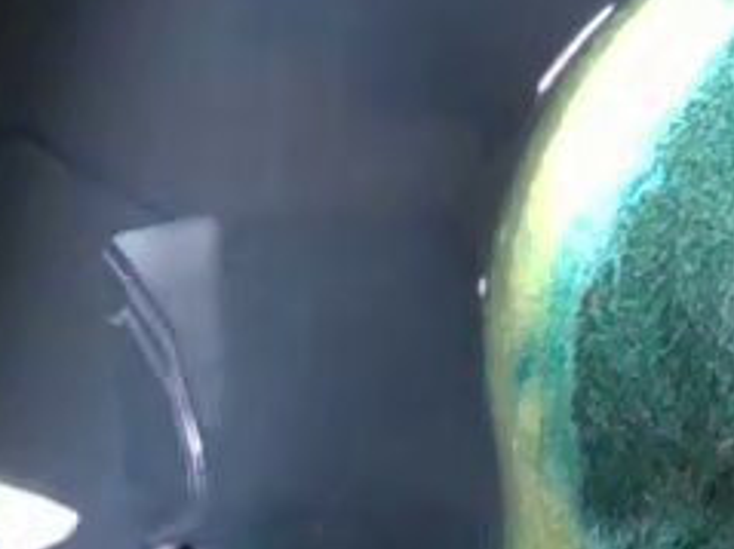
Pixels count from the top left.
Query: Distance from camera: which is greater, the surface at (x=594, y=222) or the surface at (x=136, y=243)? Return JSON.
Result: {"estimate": "surface at (x=136, y=243)"}
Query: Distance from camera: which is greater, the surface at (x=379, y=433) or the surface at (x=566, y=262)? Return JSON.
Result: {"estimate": "surface at (x=379, y=433)"}
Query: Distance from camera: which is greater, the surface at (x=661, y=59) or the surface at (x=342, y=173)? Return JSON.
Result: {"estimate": "surface at (x=342, y=173)"}
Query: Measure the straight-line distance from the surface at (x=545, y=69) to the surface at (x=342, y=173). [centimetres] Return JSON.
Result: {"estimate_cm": 2.4}
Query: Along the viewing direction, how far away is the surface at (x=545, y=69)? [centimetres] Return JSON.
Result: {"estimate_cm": 10.2}
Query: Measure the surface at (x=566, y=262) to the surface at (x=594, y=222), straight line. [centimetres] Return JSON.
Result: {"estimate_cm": 0.4}
